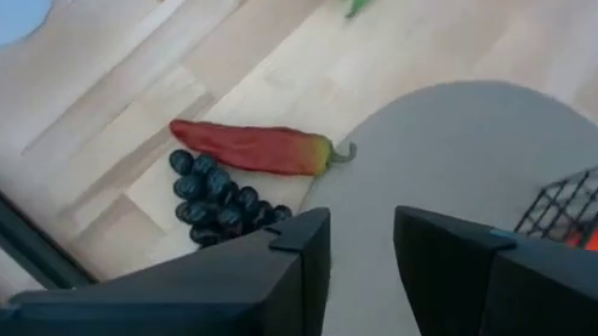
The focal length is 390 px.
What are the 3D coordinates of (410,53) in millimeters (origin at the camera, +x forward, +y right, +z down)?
(358, 104, -106)

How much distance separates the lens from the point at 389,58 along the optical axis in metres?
0.355

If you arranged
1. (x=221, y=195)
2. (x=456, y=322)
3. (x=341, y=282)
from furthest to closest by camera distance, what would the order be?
(x=341, y=282) → (x=221, y=195) → (x=456, y=322)

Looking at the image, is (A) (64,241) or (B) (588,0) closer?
(A) (64,241)

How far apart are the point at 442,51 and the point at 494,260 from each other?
0.343 m

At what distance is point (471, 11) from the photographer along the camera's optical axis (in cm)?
37.1

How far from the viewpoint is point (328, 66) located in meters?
0.347

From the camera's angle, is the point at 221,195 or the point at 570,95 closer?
the point at 221,195

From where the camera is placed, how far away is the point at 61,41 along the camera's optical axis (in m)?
0.321

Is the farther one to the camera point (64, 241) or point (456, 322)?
point (64, 241)

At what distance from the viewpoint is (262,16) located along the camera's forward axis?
344 millimetres

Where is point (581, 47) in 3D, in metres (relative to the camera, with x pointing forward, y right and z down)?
(0.382, 0.291, -0.124)

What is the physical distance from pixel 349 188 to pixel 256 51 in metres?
0.143

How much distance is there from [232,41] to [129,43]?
0.083m

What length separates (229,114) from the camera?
331 millimetres

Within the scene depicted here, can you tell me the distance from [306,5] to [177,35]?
11.5 cm

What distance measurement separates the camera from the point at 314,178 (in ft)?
1.096

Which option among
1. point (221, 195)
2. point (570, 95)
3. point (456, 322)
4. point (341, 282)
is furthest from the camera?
point (570, 95)

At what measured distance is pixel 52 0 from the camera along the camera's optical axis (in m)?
0.323

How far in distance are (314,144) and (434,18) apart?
0.593 feet

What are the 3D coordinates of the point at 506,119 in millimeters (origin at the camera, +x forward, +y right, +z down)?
(362, 198, -46)

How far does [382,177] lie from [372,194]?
17 millimetres

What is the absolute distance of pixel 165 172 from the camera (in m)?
0.319
